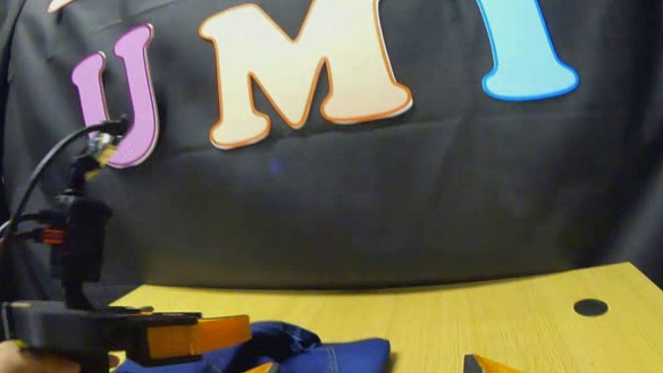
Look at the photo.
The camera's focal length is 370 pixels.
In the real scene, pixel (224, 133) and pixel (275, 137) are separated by 0.105 metres, point to point.
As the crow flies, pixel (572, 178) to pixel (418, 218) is 0.283 metres.
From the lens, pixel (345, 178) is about 0.622 metres away.
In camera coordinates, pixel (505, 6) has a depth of 0.490 metres.
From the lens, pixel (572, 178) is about 0.512 metres away.
